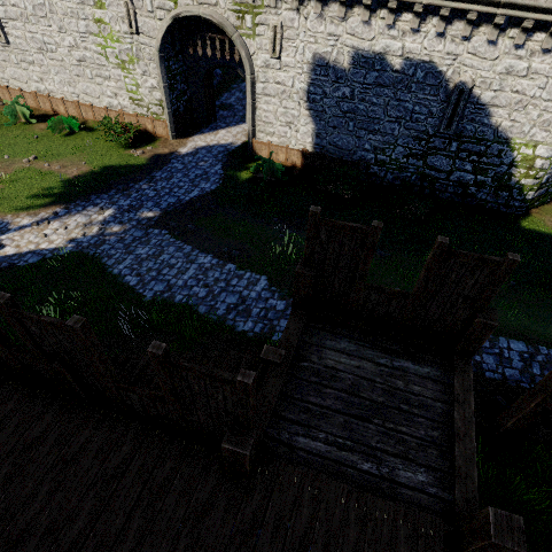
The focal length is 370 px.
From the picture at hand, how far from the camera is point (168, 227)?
53.2 feet

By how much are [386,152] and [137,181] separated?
41.5ft

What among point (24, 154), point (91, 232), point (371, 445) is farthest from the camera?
point (24, 154)

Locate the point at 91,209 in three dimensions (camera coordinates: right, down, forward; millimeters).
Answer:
(-8358, -3023, 17067)

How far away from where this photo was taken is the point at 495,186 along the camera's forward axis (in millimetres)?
17736

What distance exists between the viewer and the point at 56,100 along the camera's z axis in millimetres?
22854

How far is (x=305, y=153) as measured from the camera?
19.7 m

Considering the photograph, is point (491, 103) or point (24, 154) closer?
point (491, 103)

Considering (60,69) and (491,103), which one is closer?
(491,103)

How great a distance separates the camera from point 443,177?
18.3m

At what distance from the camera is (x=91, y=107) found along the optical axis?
22.3 meters

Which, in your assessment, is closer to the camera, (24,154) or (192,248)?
(192,248)

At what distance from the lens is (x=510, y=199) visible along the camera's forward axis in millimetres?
17902

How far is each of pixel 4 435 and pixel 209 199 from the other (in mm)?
14019

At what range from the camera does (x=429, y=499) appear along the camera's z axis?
193 inches

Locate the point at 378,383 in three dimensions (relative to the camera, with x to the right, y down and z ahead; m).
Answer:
(1.71, 1.80, 6.05)

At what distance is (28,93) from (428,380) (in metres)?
27.9

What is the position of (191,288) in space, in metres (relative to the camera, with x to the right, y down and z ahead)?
(-2.93, 0.44, 12.92)

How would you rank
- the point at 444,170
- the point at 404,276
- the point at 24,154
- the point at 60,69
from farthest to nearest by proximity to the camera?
the point at 60,69 > the point at 24,154 > the point at 444,170 > the point at 404,276

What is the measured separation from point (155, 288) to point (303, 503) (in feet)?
32.5

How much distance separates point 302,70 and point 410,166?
23.2 ft

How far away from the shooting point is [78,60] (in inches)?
815

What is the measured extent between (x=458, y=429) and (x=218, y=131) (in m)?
21.8
